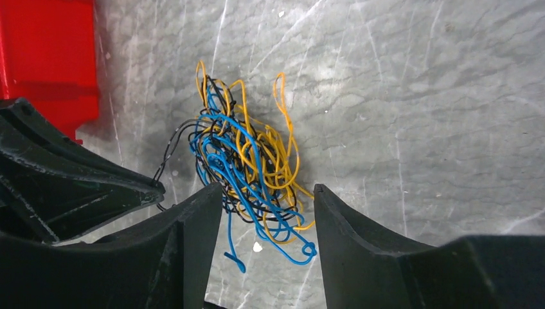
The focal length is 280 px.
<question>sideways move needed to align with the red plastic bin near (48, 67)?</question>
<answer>Left: 20.8cm</answer>
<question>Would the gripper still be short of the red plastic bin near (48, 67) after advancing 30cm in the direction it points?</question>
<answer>No</answer>
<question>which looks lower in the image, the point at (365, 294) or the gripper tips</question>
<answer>The point at (365, 294)</answer>
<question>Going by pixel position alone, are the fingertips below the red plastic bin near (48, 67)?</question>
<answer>Yes</answer>
